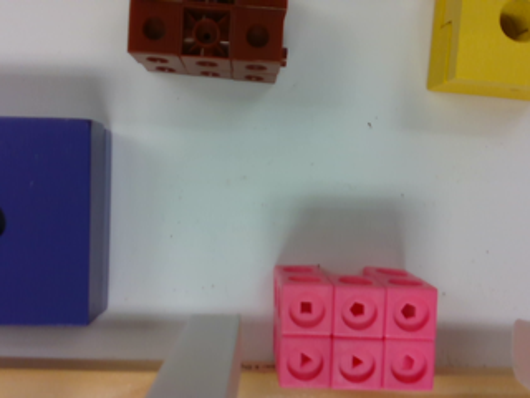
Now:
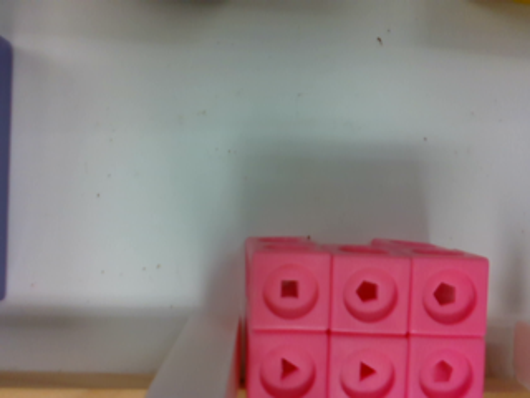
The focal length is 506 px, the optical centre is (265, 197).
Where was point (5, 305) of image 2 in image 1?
[107, 314]
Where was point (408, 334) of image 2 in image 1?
[384, 337]
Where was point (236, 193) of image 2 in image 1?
[267, 234]
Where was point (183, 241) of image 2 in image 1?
[229, 268]
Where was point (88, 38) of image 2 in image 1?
[164, 127]
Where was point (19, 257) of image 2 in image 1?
[116, 280]
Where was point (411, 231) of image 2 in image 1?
[392, 261]
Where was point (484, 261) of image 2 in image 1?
[435, 290]
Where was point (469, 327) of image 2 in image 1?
[424, 333]
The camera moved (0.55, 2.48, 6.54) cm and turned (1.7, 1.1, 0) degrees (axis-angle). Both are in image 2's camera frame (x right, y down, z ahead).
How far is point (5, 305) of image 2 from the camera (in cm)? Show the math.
In image 1: (107, 314)
Lens distortion: small
Without the rotation = (107, 314) rotated by (-1.7, -1.1, 0) degrees = (95, 331)
Parallax in x = 95 - 5 = 90 px
Pixels from centre = 95 - 265 = -170 px
Depth = (focal length * move right - pixels from centre * move ahead) / parallax = (506 * 0.55 - (-170) * 6.54) / 90 = (278.3 - (-1111.8)) / 90 = 1390.1 / 90 = 15.4 cm
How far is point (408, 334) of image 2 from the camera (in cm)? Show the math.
In image 1: (384, 337)
Lens distortion: small
Without the rotation = (384, 337) rotated by (-1.7, -1.1, 0) degrees = (375, 353)
Parallax in x = 375 - 408 = -33 px
Pixels from centre = 375 - 265 = 110 px
Depth = (focal length * move right - pixels from centre * move ahead) / parallax = (506 * 0.55 - 110 * 6.54) / (-33) = (278.3 - 719.4) / (-33) = -441.1 / (-33) = 13.4 cm
